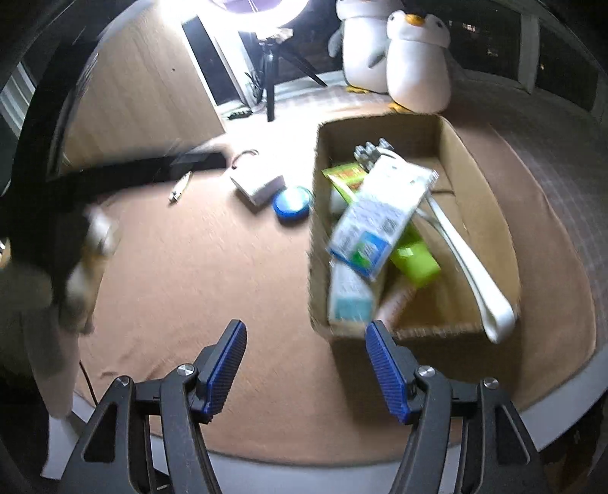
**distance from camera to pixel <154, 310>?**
282 millimetres.

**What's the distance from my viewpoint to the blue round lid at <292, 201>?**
279 millimetres.

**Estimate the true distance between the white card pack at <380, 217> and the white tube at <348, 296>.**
71 millimetres.

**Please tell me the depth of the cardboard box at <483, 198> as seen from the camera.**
176 millimetres.

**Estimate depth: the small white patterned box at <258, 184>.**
288 millimetres.

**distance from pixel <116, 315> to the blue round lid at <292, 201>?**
352 millimetres.

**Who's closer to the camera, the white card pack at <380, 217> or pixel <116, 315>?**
The white card pack at <380, 217>.

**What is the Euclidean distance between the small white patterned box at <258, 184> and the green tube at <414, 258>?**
212 millimetres.

